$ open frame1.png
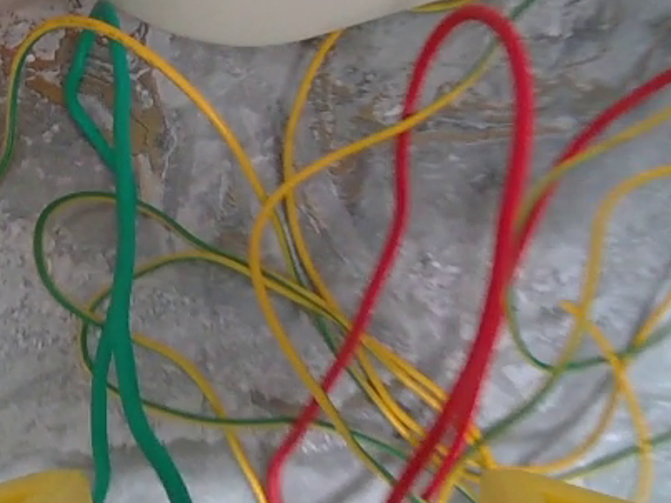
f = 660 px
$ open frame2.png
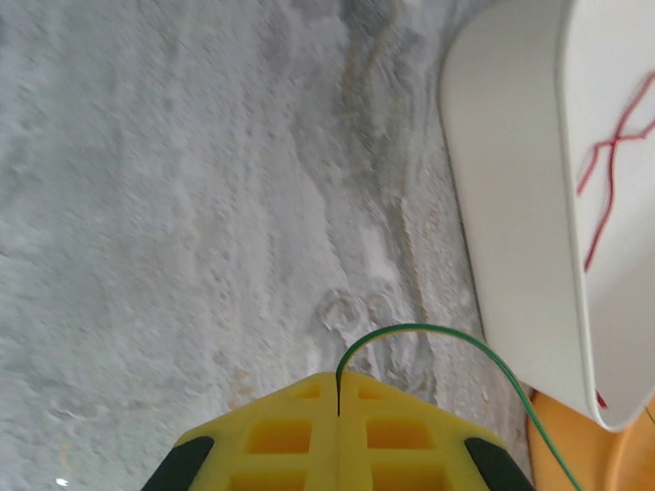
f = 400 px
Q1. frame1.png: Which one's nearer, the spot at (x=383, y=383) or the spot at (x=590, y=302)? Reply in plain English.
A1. Closer: the spot at (x=383, y=383)

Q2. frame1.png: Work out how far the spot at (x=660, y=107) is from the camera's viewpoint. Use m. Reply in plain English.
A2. Roughly 0.189 m from the viewpoint.

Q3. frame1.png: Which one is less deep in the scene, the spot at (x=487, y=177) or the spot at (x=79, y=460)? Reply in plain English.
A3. The spot at (x=79, y=460), I think.

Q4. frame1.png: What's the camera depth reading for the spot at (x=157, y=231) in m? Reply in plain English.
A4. 0.137 m.

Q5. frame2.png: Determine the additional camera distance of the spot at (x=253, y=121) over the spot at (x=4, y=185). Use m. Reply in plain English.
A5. The gap is 0.041 m.

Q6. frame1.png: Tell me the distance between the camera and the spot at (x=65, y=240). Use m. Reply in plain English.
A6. Its depth is about 0.130 m.

